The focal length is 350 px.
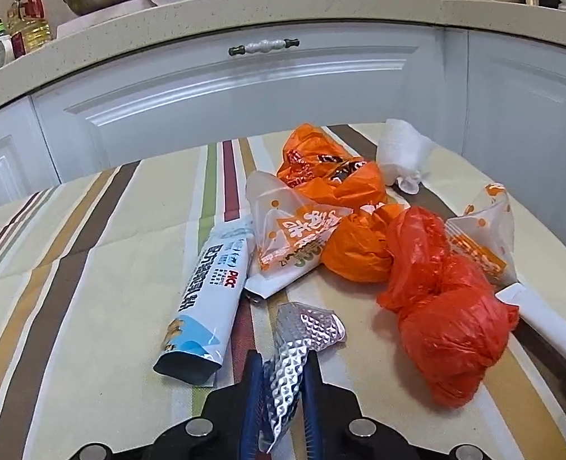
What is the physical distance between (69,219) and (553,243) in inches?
17.76

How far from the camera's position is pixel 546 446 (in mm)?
90

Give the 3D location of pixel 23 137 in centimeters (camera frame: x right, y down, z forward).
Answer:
(-42.6, -17.0, 44.2)

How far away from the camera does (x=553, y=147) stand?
0.468 meters

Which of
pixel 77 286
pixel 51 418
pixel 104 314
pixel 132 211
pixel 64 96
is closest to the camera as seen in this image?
pixel 51 418

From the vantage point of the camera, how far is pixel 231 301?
0.163m

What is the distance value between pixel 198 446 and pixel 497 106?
0.745 meters

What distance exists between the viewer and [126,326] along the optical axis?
0.596 feet

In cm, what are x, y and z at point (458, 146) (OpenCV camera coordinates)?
(40.8, -20.7, 72.8)

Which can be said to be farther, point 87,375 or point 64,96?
point 64,96

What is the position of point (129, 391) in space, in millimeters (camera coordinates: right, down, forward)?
(-75, 76, 143)

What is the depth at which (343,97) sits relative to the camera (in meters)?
0.631

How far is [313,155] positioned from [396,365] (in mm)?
157

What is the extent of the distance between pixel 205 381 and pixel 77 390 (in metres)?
0.075

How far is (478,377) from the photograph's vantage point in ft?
0.345

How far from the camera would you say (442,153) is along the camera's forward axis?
0.349 meters

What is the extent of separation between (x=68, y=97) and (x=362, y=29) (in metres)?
0.526

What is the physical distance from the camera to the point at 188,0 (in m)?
0.437

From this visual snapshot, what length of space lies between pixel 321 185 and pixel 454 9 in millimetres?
630

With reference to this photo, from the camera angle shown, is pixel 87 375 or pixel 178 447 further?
pixel 87 375

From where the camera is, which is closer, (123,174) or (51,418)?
(51,418)

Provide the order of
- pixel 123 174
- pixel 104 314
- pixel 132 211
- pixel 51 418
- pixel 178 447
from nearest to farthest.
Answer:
pixel 178 447, pixel 51 418, pixel 104 314, pixel 132 211, pixel 123 174

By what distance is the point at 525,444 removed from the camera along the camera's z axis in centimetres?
9.4
